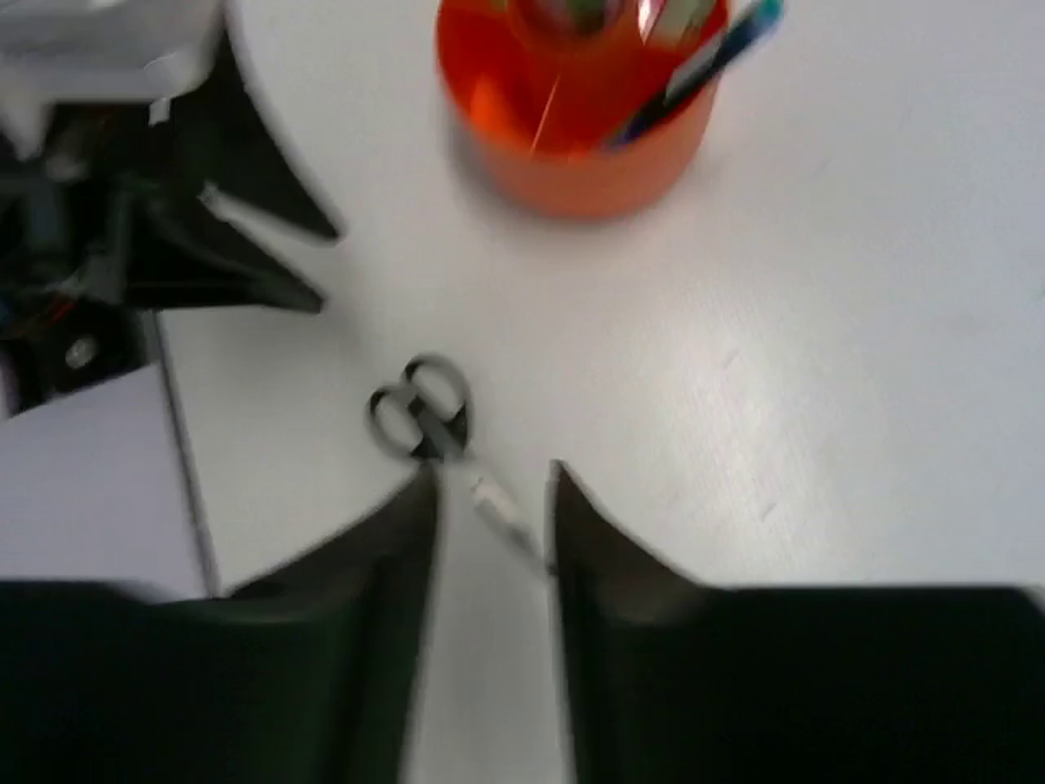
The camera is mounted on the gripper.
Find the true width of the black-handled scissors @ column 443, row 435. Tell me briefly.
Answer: Just about 6.6 centimeters.
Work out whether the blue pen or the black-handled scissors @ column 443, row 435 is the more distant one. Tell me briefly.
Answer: The black-handled scissors.
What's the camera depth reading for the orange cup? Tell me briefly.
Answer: It's 38.0 centimeters away.
